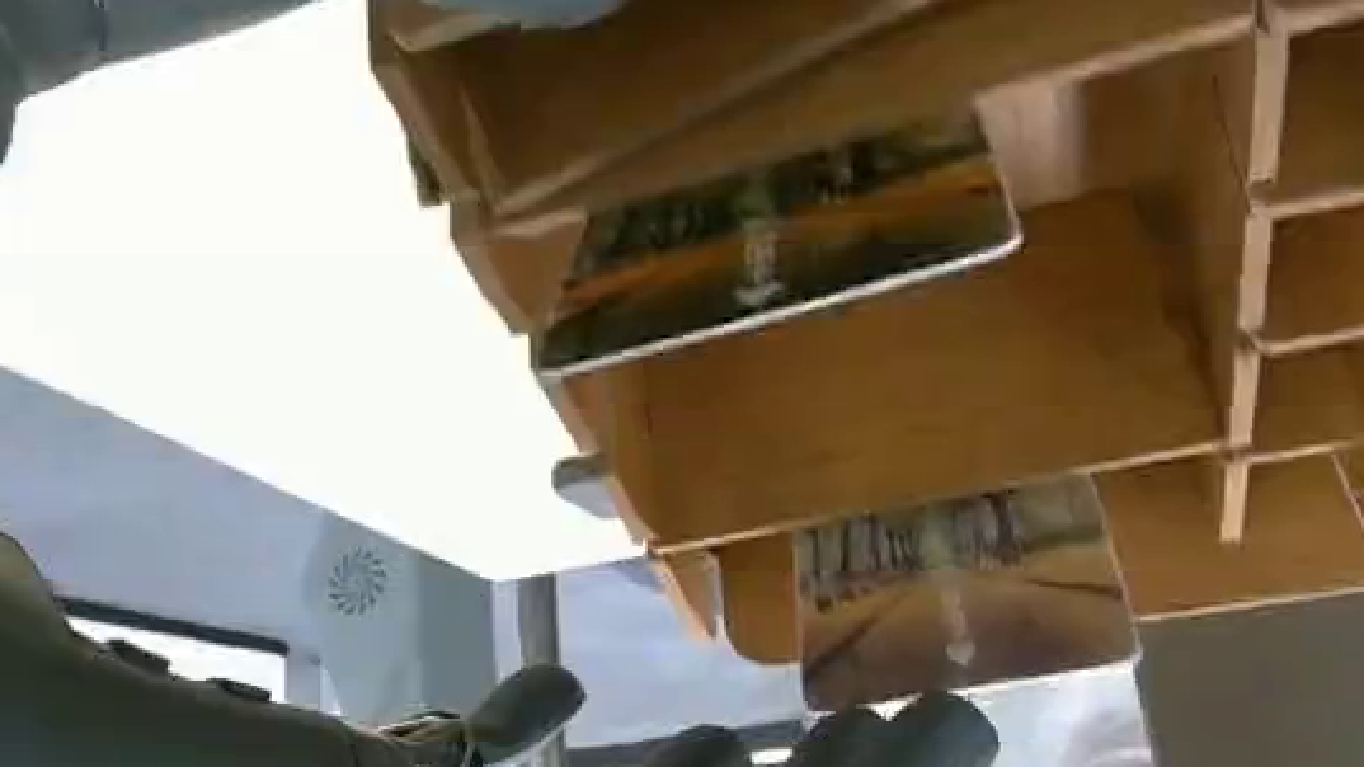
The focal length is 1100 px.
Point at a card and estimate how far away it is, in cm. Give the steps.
Pixel: (872, 217)
Edges: (556, 305), (998, 178)
Apparent size = sqrt((998 - 556)^2 + (305 - 178)^2) = 460 px
Real size ≈ 5.4 cm
Depth = focal length * real size / apparent size = 1100 * 5.4 / 460 = 12.9 cm
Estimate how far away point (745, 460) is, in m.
0.204
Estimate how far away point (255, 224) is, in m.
0.308
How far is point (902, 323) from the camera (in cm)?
20.4
